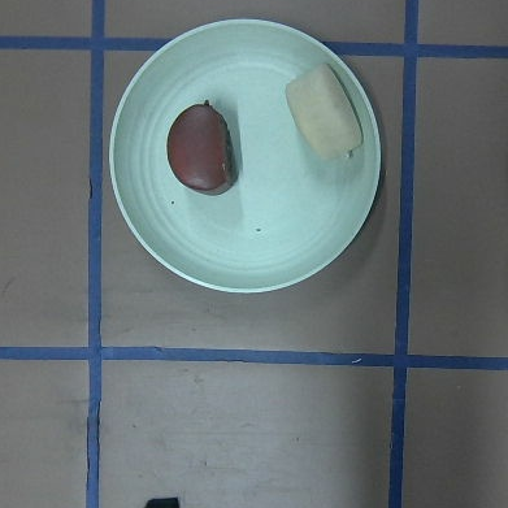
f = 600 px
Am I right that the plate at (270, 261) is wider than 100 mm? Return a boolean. true
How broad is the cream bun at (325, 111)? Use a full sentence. Width-wise, the cream bun at (325, 111) comes in at 42 mm.
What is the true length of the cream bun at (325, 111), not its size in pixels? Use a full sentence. At full length, the cream bun at (325, 111) measures close to 66 mm.
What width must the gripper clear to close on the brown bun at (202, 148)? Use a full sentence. A grasp on the brown bun at (202, 148) requires a jaw opening of about 47 mm.
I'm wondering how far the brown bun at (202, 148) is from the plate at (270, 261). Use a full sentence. The 3D distance between the plate at (270, 261) and the brown bun at (202, 148) comes to 99 mm.
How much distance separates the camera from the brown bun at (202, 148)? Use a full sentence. The brown bun at (202, 148) sits 425 mm from the camera.
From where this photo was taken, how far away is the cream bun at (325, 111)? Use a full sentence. Looking through the camera, the cream bun at (325, 111) is about 426 mm away.
